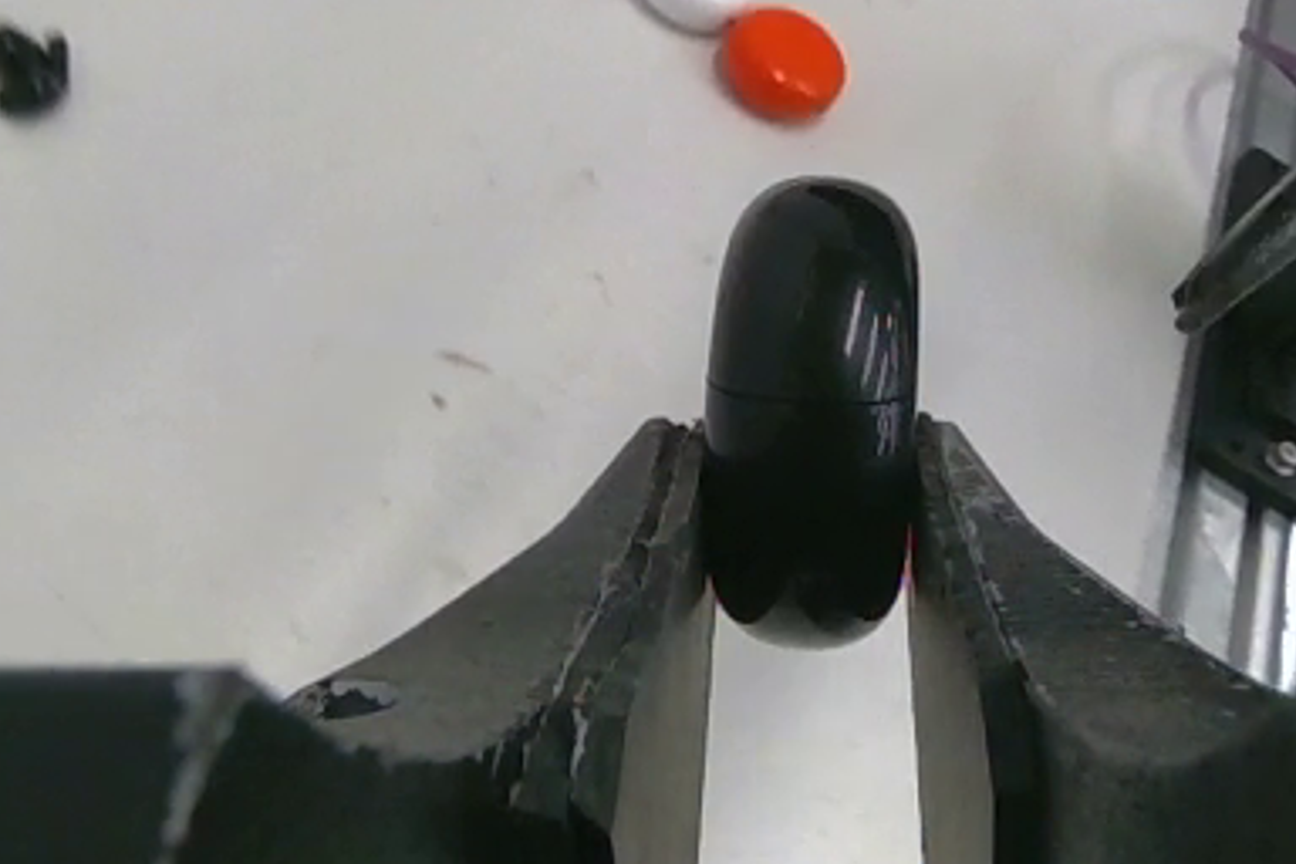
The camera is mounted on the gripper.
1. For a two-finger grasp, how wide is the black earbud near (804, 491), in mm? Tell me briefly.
The estimated width of the black earbud near (804, 491) is 20 mm.
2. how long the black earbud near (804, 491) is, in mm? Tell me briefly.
The real-world length of the black earbud near (804, 491) comes to approximately 47 mm.
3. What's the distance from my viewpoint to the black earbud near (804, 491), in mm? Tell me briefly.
The black earbud near (804, 491) appears at a camera distance of 125 mm.
